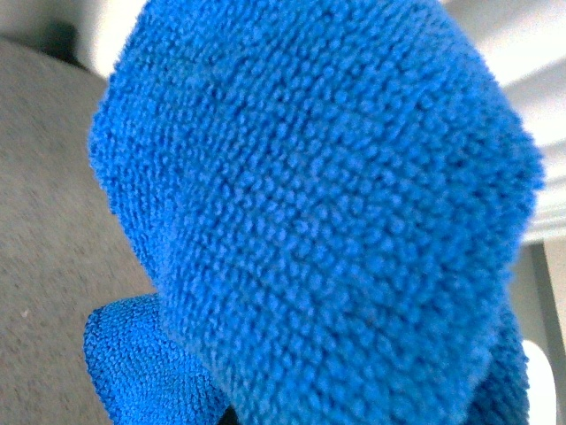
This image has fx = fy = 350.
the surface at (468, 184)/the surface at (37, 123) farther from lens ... The surface at (37, 123)
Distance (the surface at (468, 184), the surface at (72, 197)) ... 40 centimetres
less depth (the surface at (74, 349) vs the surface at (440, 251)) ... The surface at (440, 251)
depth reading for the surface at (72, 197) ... 37 centimetres
